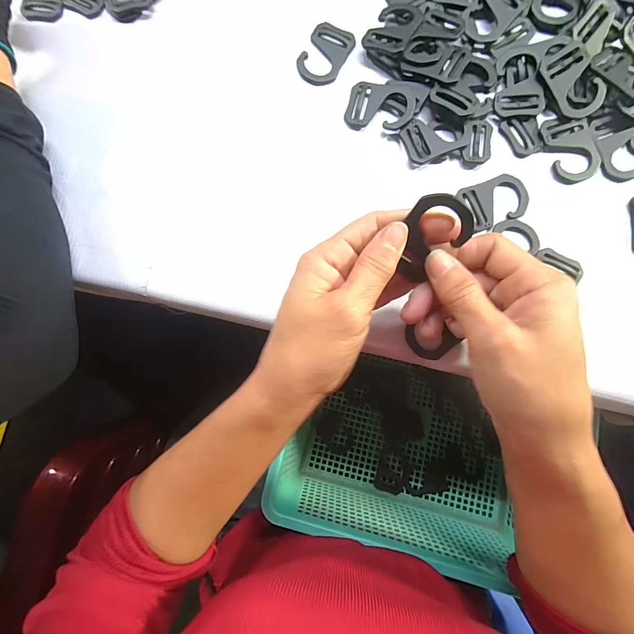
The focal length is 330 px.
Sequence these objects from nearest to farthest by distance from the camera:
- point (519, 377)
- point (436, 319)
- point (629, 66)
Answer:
point (519, 377) < point (436, 319) < point (629, 66)

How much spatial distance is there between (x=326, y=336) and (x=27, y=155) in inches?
9.72

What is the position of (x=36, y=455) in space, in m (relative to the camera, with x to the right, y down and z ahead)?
(-0.289, 0.143, 0.345)

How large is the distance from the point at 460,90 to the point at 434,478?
1.323ft

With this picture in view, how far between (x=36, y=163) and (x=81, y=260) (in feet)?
0.233

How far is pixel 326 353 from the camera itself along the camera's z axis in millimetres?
163

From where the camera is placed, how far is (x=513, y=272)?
170mm

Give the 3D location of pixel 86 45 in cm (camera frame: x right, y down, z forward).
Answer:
(-19.3, -22.7, 28.0)

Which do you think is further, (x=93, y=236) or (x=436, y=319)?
(x=93, y=236)

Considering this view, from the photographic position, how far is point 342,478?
41.5 cm

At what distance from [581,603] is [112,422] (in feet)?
1.437

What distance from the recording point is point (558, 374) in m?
0.149

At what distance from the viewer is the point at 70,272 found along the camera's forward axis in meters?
0.249

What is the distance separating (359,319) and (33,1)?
1.287 ft

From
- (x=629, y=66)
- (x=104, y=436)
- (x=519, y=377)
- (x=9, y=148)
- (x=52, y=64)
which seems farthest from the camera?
(x=104, y=436)

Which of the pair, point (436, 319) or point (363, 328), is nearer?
point (363, 328)

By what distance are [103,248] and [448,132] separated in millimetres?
278

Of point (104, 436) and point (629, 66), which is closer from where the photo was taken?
point (629, 66)

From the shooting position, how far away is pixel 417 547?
318mm

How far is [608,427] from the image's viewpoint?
51.3 centimetres

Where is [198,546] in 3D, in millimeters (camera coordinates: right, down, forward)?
(-82, 159, 231)

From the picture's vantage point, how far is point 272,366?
0.562 ft

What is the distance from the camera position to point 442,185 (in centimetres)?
24.9
